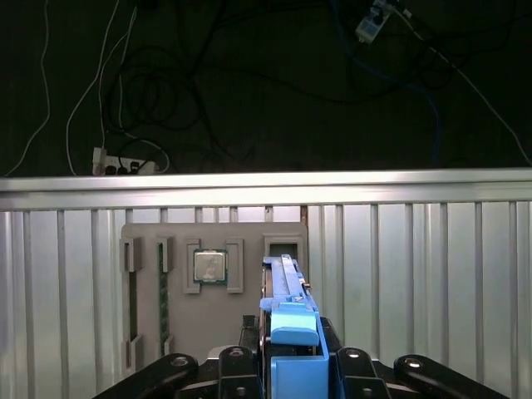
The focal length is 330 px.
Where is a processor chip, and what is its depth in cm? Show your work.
Position in the image: (209, 266)
Opposite edges: (210, 249), (210, 283)
Span in pixels = 283 - 249 = 34 px
Actual span ≈ 3.6 cm
Depth = focal length * actual span / span in pixels = 330 * 3.6 / 34 = 34.9 cm
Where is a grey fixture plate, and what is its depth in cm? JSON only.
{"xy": [212, 319], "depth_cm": 36.6}
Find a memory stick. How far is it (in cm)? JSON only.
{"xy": [164, 291], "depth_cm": 35.7}
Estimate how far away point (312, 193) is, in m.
0.375
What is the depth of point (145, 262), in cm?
36.2
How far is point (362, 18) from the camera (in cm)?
119.8
